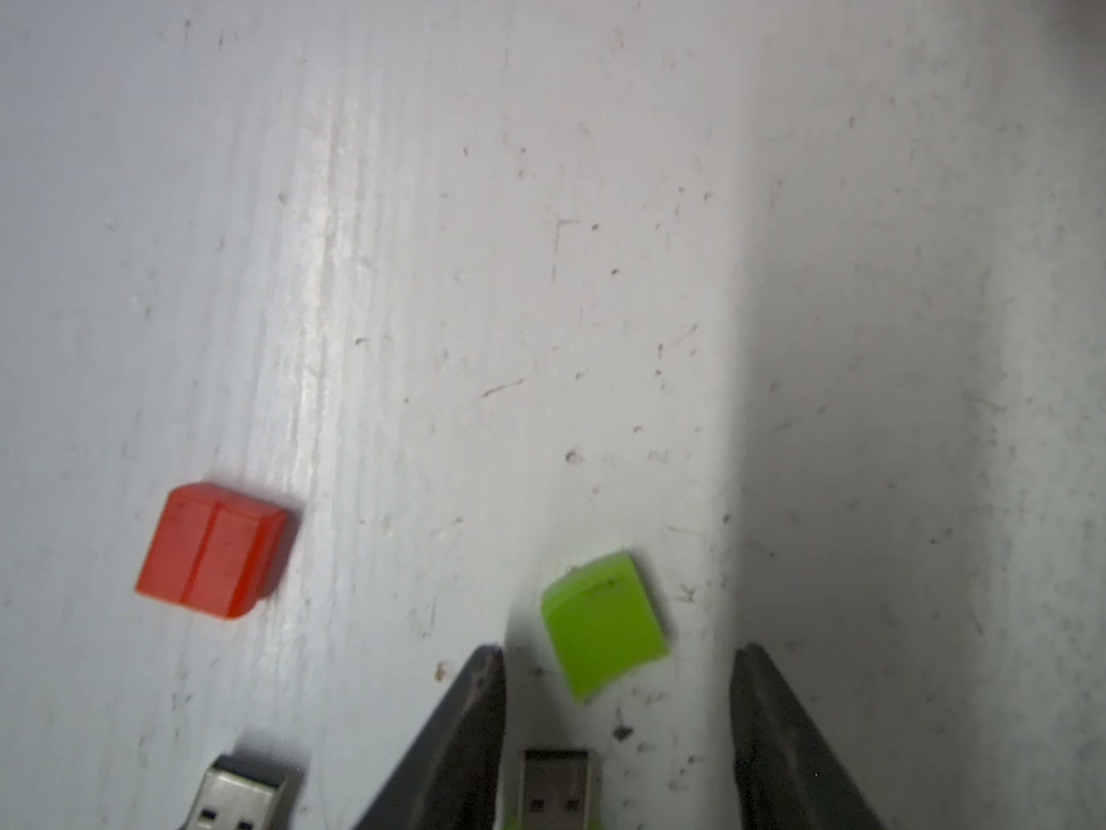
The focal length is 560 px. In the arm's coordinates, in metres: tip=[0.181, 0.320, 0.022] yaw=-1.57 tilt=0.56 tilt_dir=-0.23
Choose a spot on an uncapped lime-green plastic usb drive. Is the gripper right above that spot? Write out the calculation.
Uncapped lime-green plastic usb drive: at (558, 801)
Where the gripper would land: (619, 668)
Offset right in the image ≈ -0.010 m
Offset up in the image ≈ -0.021 m
Image right, in the arm's axes = (cos(yaw), sin(yaw)) = (cos(-1.57), sin(-1.57)) = (0.001, -1.000)
Image up, in the arm's axes = (-sin(yaw), cos(yaw)) = (1.000, 0.001)
Move = offset right · image right + offset up · image up = -0.010 · (0.001, -1.000) + (-0.021) · (1.000, 0.001) = (-0.021, 0.010) m
New position = tip + move = (0.181, 0.320) + (-0.021, 0.010) = (0.160, 0.330) m
Distance to move = √((-0.021)² + 0.010²) = 0.023 m
Lined up (within 0.02 m)? 0.023 ≥ 0.02, so no
